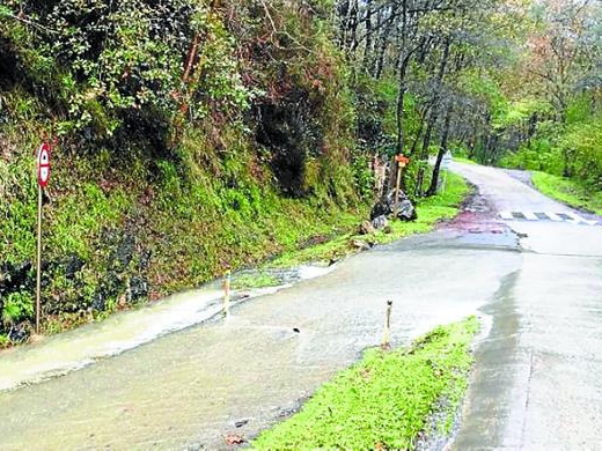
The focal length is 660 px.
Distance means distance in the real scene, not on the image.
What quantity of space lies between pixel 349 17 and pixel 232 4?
34.9ft

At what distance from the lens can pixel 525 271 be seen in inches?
521

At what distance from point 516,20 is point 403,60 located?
5084mm

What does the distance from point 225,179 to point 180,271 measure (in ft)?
14.5

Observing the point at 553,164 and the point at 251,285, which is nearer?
the point at 251,285

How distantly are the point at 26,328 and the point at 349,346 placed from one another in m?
4.18

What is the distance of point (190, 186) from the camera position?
14.0 meters

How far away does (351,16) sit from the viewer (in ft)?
82.9

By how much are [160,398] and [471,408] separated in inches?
121

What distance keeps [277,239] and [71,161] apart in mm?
6747

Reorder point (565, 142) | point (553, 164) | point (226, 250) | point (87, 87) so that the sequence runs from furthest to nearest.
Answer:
point (553, 164) > point (565, 142) > point (226, 250) > point (87, 87)

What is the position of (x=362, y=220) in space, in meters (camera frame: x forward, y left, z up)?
(23.47, -2.21, 0.19)

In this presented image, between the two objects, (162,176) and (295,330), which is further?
(162,176)

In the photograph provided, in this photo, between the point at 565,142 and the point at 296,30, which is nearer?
the point at 296,30

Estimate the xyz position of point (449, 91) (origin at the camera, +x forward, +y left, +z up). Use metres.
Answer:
(26.66, -6.03, 5.42)

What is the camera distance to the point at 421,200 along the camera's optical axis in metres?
29.1

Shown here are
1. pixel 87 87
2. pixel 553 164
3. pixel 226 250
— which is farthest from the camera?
pixel 553 164

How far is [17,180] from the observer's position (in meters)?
9.26

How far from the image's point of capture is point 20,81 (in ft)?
33.6

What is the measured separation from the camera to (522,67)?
48.2 metres

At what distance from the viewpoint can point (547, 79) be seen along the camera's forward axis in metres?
47.3

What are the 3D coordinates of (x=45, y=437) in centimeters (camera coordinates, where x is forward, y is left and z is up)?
(581, 224, -186)

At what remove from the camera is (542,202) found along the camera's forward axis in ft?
99.1
